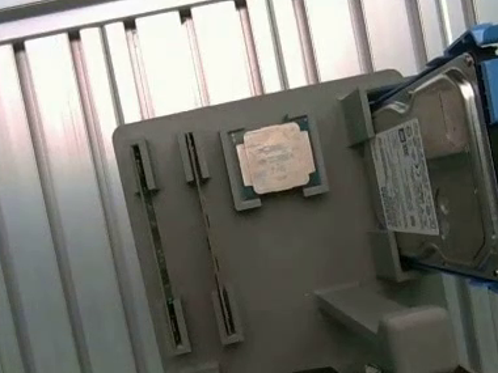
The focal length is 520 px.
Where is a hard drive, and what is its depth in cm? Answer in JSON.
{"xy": [454, 174], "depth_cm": 24.0}
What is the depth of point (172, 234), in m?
0.359
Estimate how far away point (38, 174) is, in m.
0.365
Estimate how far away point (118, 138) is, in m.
0.359
